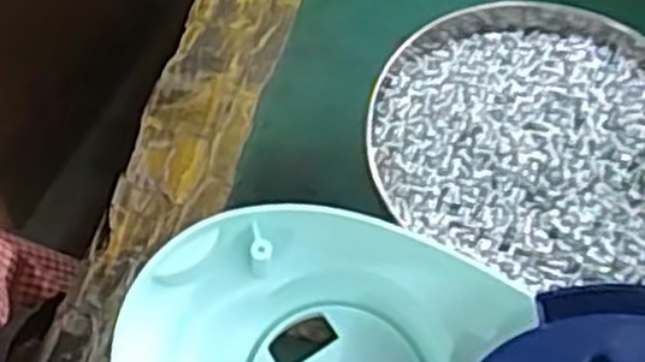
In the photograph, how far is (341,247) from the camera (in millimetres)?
284

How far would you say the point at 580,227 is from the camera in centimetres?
34.3

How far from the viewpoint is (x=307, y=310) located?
0.294 metres

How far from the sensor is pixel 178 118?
0.394m

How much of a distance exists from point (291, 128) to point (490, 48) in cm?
8.8

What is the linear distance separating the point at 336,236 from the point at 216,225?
36mm

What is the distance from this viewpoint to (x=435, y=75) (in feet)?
1.183

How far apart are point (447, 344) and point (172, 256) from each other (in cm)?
8.7

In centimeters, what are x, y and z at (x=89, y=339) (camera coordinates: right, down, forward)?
(-8.7, 6.0, 34.2)

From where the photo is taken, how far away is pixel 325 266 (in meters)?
0.290

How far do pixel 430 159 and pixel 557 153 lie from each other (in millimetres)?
47

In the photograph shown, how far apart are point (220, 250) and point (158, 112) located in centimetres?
13.0

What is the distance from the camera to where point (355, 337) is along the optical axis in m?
0.293

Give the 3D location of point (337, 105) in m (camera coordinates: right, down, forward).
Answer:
(0.006, -0.033, 0.400)

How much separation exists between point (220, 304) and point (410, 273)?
5.8 centimetres

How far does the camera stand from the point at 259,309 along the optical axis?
0.949ft

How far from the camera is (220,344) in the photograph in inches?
11.21

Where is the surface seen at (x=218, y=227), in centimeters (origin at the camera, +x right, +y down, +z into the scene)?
(-3.2, 1.4, 27.8)
